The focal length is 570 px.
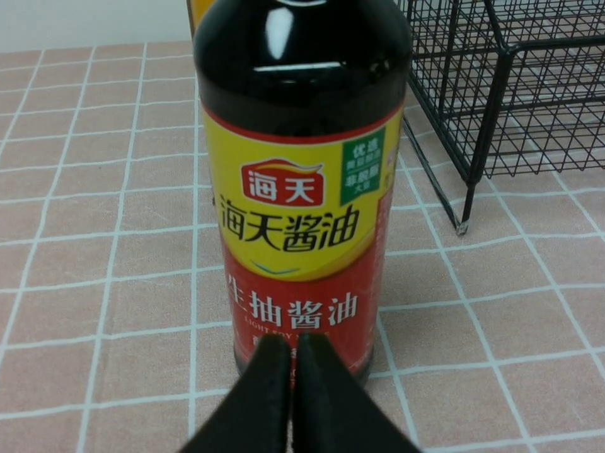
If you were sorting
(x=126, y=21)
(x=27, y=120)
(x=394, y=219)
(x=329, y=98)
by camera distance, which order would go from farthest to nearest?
(x=126, y=21)
(x=27, y=120)
(x=394, y=219)
(x=329, y=98)

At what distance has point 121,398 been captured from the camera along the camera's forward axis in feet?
0.86

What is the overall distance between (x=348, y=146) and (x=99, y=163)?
291 millimetres

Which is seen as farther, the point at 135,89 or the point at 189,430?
the point at 135,89

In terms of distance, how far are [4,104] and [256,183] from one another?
38.4 cm

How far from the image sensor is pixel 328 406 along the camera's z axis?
85 millimetres

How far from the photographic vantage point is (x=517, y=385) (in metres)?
0.27

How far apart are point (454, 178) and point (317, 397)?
0.33 m

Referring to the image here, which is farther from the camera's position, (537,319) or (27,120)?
(27,120)

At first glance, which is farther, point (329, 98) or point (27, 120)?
point (27, 120)

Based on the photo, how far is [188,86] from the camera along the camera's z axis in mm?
486

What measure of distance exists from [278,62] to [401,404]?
0.591 feet

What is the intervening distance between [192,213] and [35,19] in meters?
0.30

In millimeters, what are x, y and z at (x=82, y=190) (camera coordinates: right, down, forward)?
(-148, -24, 379)

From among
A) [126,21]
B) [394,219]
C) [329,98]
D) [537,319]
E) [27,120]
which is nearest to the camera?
[329,98]

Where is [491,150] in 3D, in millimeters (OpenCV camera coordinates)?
(136, -55, 417)

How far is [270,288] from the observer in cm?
19.9

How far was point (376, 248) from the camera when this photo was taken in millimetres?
200

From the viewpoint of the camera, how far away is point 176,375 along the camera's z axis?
10.77 inches

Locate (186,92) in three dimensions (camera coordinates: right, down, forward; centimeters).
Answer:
(-9.8, -11.3, 47.8)

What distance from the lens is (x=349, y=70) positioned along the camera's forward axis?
0.484ft

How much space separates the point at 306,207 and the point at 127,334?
16.4cm

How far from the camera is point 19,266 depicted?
326mm
